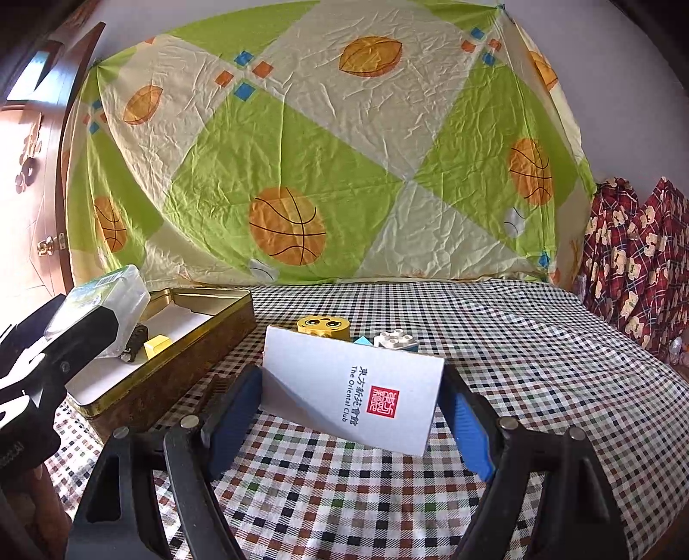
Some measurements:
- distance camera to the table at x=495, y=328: 13.2 inches
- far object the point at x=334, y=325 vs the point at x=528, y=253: the point at x=528, y=253
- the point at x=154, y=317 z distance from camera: 14.2 inches
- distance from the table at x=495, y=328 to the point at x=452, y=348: 3.9 inches
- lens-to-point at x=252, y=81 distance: 15.4 inches
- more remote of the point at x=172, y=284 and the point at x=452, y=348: the point at x=172, y=284
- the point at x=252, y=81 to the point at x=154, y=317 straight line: 19.9 inches
